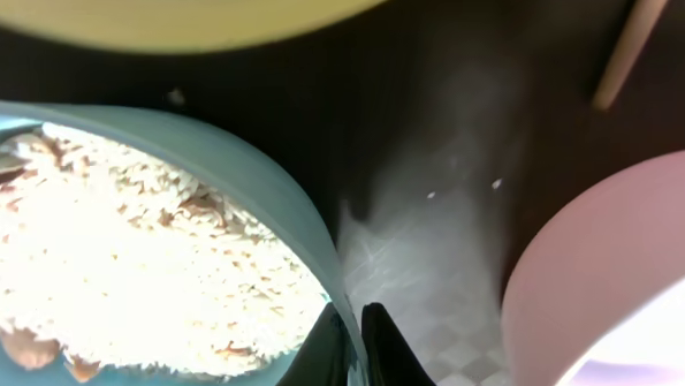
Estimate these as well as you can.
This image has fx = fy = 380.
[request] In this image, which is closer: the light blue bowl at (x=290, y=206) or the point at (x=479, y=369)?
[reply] The light blue bowl at (x=290, y=206).
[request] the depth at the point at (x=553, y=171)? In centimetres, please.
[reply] 10.4 centimetres.
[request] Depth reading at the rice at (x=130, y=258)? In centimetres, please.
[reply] 10.8 centimetres.
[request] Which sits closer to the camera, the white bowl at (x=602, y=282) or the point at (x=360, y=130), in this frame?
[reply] The white bowl at (x=602, y=282).
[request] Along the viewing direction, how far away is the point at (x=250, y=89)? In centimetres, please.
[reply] 9.4 centimetres.
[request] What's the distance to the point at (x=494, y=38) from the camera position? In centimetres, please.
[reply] 8.8 centimetres.
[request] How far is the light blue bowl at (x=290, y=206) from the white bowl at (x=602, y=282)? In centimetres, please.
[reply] 7.0 centimetres.
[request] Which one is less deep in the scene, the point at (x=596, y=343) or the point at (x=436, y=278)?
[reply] The point at (x=596, y=343).
